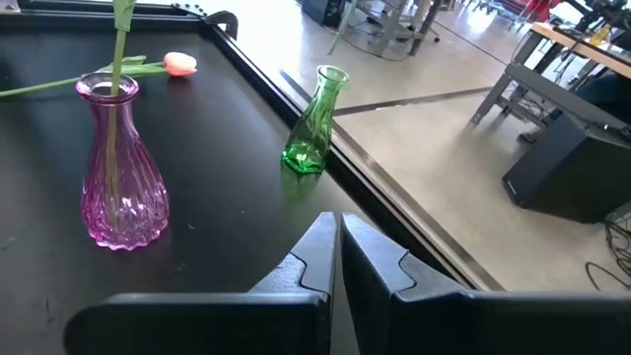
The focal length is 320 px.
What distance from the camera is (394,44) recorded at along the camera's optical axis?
350.2cm

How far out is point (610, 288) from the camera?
5.536 feet

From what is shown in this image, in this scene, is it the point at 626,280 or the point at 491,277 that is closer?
the point at 491,277

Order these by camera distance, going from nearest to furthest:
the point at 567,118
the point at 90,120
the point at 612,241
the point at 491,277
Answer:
the point at 90,120 < the point at 491,277 < the point at 567,118 < the point at 612,241

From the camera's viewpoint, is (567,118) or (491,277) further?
(567,118)

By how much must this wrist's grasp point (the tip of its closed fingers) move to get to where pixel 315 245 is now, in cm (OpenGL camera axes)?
(-1.0, 0.1, 3.2)

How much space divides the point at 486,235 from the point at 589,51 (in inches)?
52.44

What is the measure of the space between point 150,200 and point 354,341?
0.210 m

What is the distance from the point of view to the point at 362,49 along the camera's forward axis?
124.46 inches

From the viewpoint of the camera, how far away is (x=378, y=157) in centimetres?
194.8

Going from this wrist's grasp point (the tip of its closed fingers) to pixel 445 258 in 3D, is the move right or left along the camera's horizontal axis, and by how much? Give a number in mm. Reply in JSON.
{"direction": "right", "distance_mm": 133}

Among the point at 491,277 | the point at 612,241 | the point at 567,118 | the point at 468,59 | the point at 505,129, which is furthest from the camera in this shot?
the point at 468,59

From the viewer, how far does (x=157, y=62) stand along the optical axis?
500 millimetres

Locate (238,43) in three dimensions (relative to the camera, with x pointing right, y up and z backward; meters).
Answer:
(-0.140, 0.241, -0.590)

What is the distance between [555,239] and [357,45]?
2.363m

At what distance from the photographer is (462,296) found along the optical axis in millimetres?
38

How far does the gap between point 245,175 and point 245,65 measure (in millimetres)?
254

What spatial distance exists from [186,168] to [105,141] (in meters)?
0.140

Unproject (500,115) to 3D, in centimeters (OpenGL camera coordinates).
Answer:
(172.4, 53.8, -293.0)

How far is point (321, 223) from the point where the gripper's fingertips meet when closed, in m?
0.021

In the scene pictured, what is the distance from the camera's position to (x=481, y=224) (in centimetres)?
177.3

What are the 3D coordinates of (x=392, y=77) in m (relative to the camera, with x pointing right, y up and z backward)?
(0.717, 0.875, -2.888)

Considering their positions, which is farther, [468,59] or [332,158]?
[468,59]

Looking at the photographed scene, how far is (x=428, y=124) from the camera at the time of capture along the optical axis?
2.432m

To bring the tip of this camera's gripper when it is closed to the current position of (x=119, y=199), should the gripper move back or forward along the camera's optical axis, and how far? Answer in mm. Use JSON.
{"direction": "forward", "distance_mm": 139}

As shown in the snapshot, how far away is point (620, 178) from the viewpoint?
1812 mm

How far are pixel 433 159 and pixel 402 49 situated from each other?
1891mm
